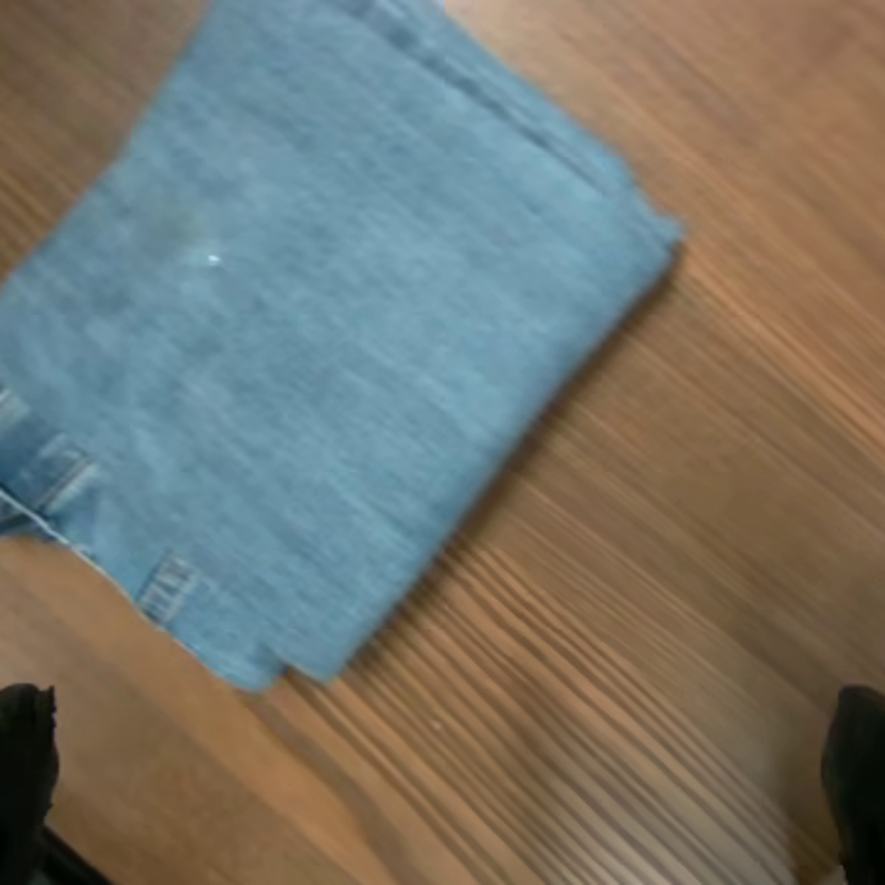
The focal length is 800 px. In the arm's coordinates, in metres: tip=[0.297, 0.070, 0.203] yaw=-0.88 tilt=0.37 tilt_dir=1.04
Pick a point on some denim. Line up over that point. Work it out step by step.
Denim: at (283, 340)
Going straight down, the gripper lands at: (517, 473)
Error right in the image ≈ -0.075 m
Error up in the image ≈ 0.049 m
Image right, in the arm's axes = (cos(yaw), sin(yaw)) = (cos(-0.88), sin(-0.88)) = (0.637, -0.771)
Image up, in the arm's axes = (-sin(yaw), cos(yaw)) = (0.771, 0.637)
Move = error right × image right + error up × image up = -0.075 × (0.637, -0.771) + 0.049 × (0.771, 0.637) = (-0.010, 0.089) m
Goal = tip + move = (0.297, 0.070) + (-0.010, 0.089) = (0.287, 0.159) m
Length of the move = √((-0.010)² + 0.089²) = 0.090 m
Lined up before the move (within 0.02 m)? 0.090 ≥ 0.02, so no
